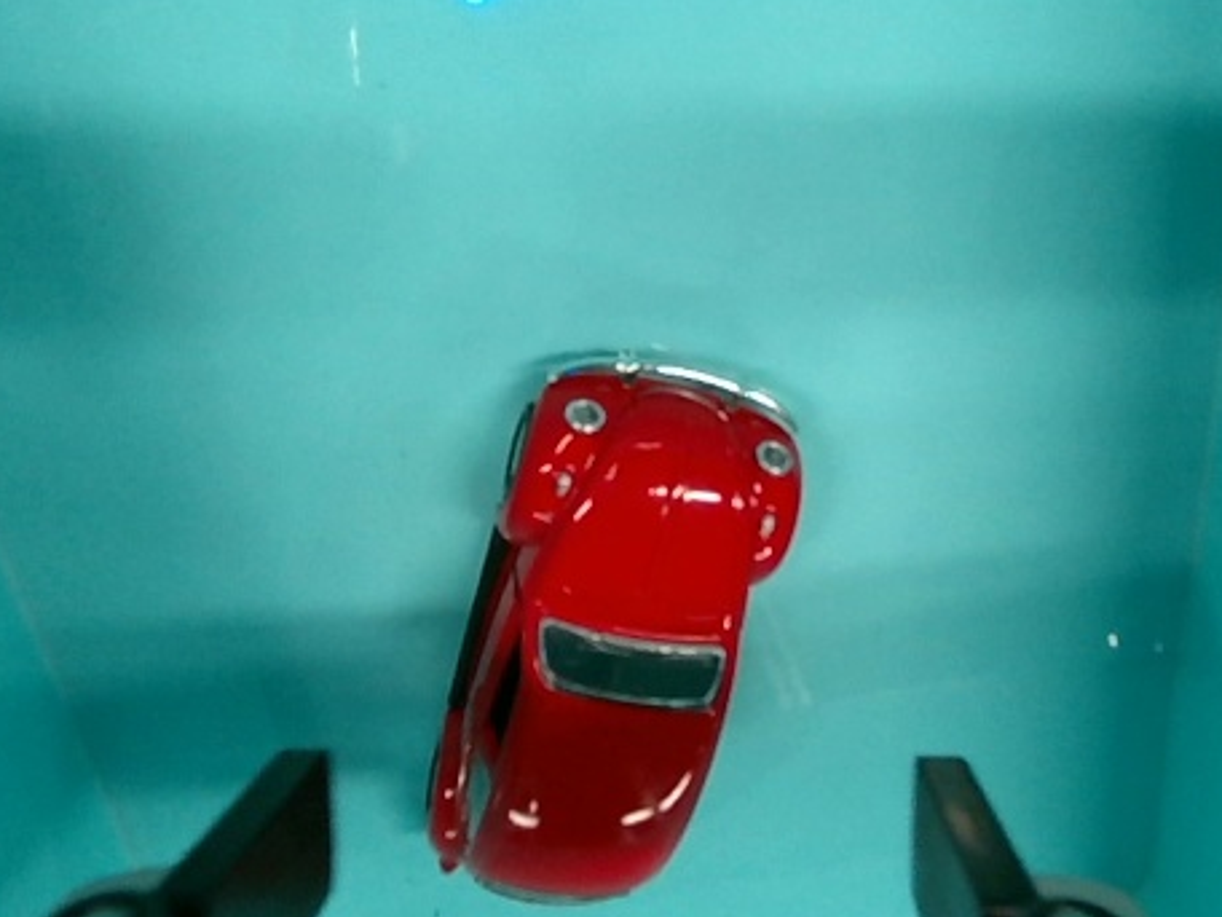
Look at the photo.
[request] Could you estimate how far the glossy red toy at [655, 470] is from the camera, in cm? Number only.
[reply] 16.0
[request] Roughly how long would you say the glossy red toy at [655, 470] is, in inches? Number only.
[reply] 3.6
